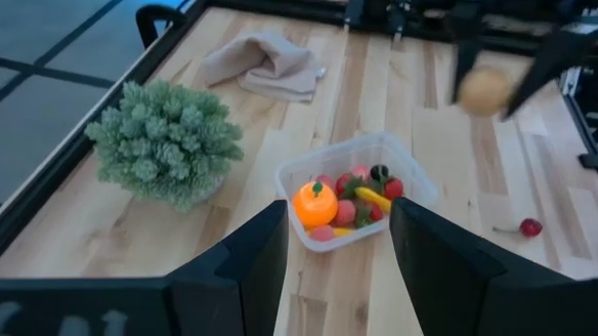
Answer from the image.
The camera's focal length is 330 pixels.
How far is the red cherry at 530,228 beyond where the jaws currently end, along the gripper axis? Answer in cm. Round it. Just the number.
25
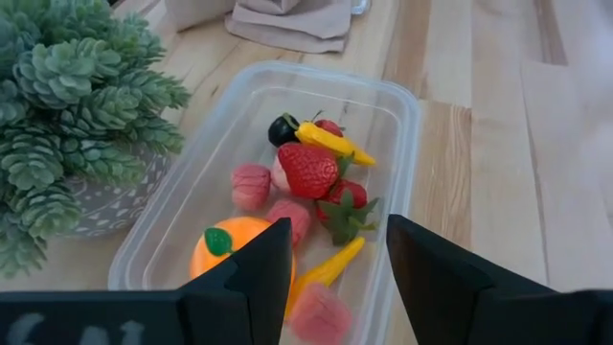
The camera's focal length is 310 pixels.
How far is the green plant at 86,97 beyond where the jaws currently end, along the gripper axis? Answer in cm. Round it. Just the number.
3
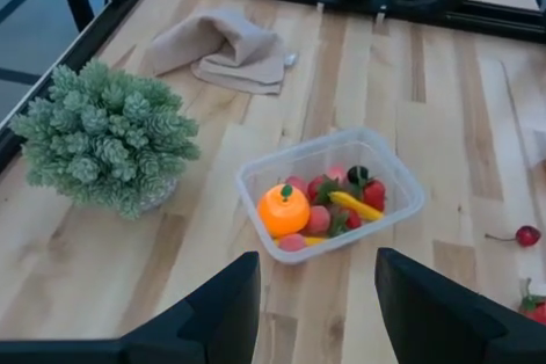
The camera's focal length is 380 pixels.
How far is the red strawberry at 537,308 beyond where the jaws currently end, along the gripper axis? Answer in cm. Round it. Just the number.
20
